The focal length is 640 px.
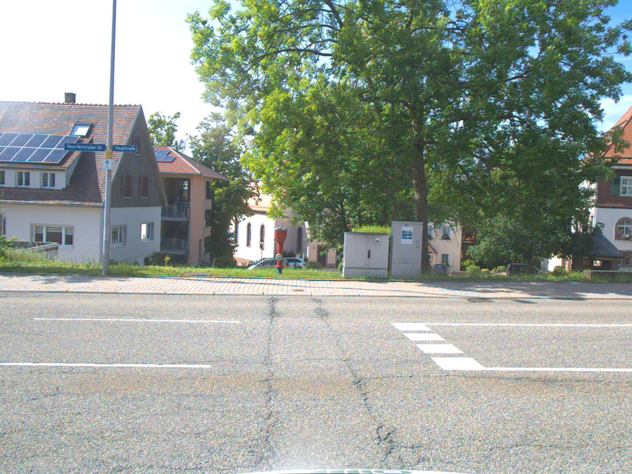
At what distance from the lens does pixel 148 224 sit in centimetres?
4692

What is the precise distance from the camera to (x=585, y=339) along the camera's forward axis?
8.86m

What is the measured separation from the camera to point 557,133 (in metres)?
17.4

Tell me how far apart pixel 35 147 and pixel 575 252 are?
39.0 m

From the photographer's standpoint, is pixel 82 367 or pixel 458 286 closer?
pixel 82 367

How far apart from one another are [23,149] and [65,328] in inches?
1395

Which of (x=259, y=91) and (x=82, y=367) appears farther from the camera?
(x=259, y=91)

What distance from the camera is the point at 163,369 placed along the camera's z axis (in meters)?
6.65

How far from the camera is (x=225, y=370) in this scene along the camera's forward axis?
676cm

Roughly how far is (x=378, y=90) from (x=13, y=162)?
30.3m

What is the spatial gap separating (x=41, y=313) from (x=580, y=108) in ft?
47.4

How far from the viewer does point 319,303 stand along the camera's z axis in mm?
12024

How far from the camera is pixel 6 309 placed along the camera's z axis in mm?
10755

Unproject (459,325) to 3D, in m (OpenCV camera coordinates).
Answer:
(2.21, 1.29, 9.79)

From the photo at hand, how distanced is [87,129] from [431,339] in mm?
38226

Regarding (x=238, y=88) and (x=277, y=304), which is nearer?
(x=277, y=304)

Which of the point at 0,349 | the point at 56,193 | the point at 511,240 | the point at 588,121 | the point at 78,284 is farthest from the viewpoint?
the point at 511,240

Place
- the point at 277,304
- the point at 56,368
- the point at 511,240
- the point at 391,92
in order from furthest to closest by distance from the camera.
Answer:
the point at 511,240 > the point at 391,92 > the point at 277,304 > the point at 56,368

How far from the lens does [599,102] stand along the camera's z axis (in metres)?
17.1

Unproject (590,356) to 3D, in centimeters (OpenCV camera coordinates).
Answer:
(337, 139, 779)

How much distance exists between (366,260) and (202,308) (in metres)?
5.91

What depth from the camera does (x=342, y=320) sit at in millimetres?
10092

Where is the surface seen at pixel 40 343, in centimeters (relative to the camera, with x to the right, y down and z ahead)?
(-341, 126, 798)
